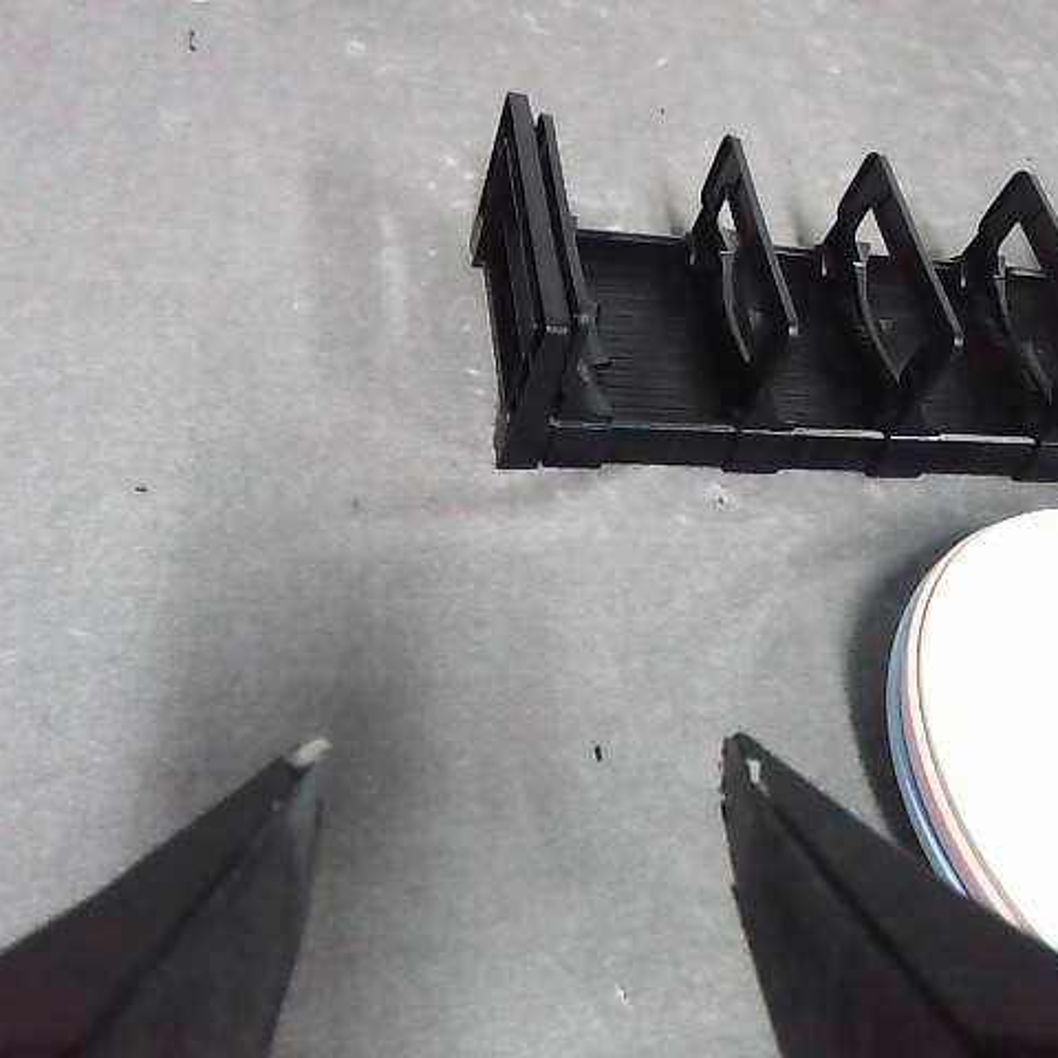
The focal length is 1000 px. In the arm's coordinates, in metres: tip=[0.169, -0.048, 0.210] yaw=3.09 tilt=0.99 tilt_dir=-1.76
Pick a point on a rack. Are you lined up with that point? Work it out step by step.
Rack: at (708, 347)
Going straight down, the gripper lands at: (387, 1035)
Gap right in the picture ≈ 0.116 m
Gap up in the picture ≈ 0.269 m
Picture right, in the arm's axes = (cos(yaw), sin(yaw)) = (cos(3.09), sin(3.09)) = (-0.999, 0.052)
Picture up, in the arm's axes = (-sin(yaw), cos(yaw)) = (-0.052, -0.999)
Move = gap right * picture right + gap up * picture up = 0.116 * (-0.999, 0.052) + 0.269 * (-0.052, -0.999) = (-0.130, -0.263) m
Target = tip + move = (0.169, -0.048) + (-0.130, -0.263) = (0.039, -0.311) m
Length of the move = sqrt((-0.130)^2 + (-0.263)^2) = 0.293 m
Lined up (within 0.02 m)? 0.293 >= 0.02, so no
